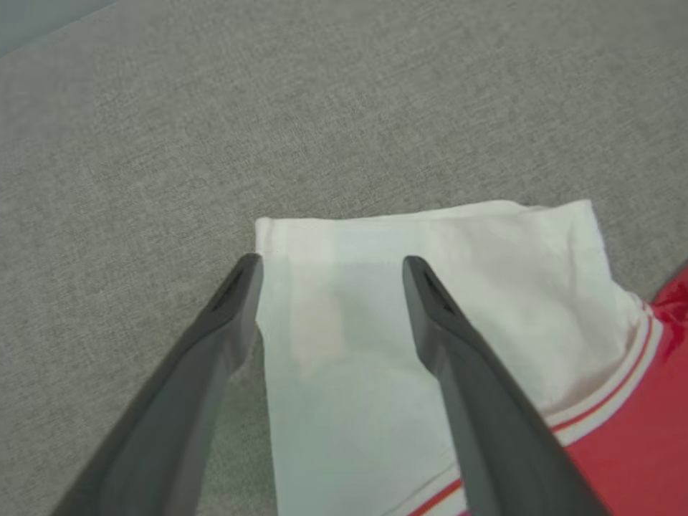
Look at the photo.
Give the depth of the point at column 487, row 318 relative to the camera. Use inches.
5.2 in.

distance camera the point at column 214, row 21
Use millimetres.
159 mm.

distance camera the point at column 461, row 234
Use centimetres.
14.1 cm.

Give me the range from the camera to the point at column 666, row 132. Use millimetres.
157 mm.

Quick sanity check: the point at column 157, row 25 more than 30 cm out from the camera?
No.

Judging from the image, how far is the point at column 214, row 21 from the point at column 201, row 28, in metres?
0.007 m.

